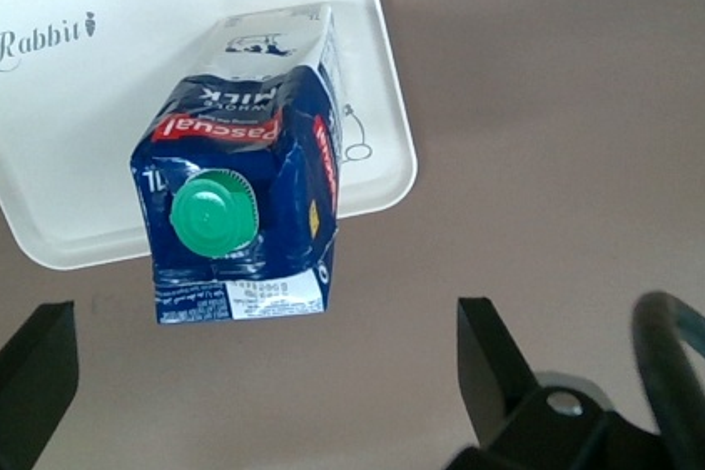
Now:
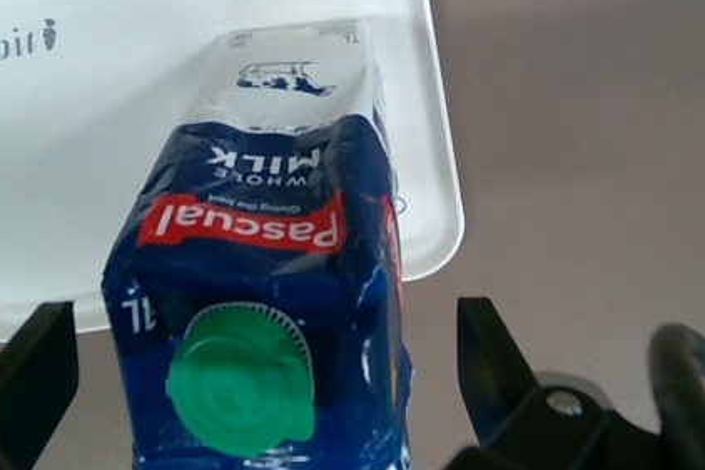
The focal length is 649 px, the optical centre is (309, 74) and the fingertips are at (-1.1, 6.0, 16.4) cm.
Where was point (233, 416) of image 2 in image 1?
[208, 233]
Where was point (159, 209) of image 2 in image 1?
[166, 122]
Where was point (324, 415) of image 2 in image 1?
[266, 234]
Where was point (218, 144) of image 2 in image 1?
[208, 87]
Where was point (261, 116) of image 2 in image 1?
[240, 70]
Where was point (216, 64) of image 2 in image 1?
[213, 39]
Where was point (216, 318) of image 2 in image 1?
[199, 179]
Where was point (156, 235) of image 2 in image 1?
[163, 134]
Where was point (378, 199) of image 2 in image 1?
[311, 116]
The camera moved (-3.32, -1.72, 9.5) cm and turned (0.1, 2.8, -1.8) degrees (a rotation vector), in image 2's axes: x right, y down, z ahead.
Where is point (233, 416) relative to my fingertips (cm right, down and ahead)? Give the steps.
Same point in image 1: (208, 233)
Lens distortion: small
Without the rotation = (208, 233) rotated by (-0.1, -2.8, 1.8) degrees = (170, 232)
Shift in y = 232 - 416 = -184 px
Pixels from centre = 232 - 74 = 158 px
Depth = (focal length * move down - pixels from centre * move ahead) / shift = (649 * (-1.72) - 158 * 9.5) / (-184) = (-1116.28 - 1501) / (-184) = -2617.28 / (-184) = 14.2 cm
Right of the camera = (x - centre x) * depth / focal length = (233 - 309) * 14.2 / 649 = -1.7 cm
Down from the camera = (y - centre y) * depth / focal length = (416 - 74) * 14.2 / 649 = 7.5 cm
Offset = (right, down, depth) - fingertips = (-1.7, 7.5, 14.2) - (-1.1, 6.0, 16.4) = (-0.6, 1.5, -2.2) cm
Between the fingers? maybe
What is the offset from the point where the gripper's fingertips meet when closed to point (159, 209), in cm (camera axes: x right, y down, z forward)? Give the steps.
Same point in image 1: (166, 122)
Lens distortion: small
Without the rotation = (166, 122) rotated by (-0.1, -2.8, 1.8) degrees = (131, 119)
Shift in y = 119 - 209 = -90 px
Pixels from centre = 119 - 74 = 45 px
Depth = (focal length * move down - pixels from centre * move ahead) / shift = (649 * (-1.72) - 45 * 9.5) / (-90) = (-1116.28 - 427.5) / (-90) = -1543.78 / (-90) = 17.2 cm
Right of the camera = (x - centre x) * depth / focal length = (159 - 309) * 17.2 / 649 = -4.0 cm
Down from the camera = (y - centre y) * depth / focal length = (209 - 74) * 17.2 / 649 = 3.6 cm
Offset = (right, down, depth) - fingertips = (-4.0, 3.6, 17.2) - (-1.1, 6.0, 16.4) = (-2.9, -2.4, 0.8) cm
Between the fingers? no
